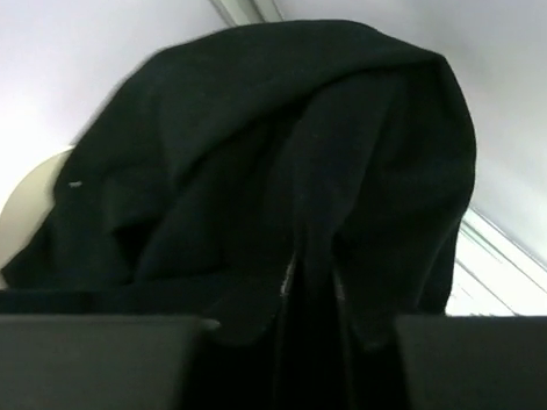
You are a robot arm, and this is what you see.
Looking at this photo, what's the depth of point x=489, y=397?
1) 2.9 cm 2) 4.4 cm
Answer: 1
Give me the range from the camera to point x=243, y=194.
1) 14.2 cm 2) 30.1 cm
Answer: 1
If I'm looking through this camera, how far away is point x=50, y=113?
1) 40.3 cm 2) 27.1 cm
Answer: 2
between point x=417, y=109 and point x=335, y=189 which is further from camera
1) point x=417, y=109 2) point x=335, y=189
Answer: 1
For this image, determine the depth of point x=345, y=12.
1) 44.3 cm 2) 20.5 cm
Answer: 2
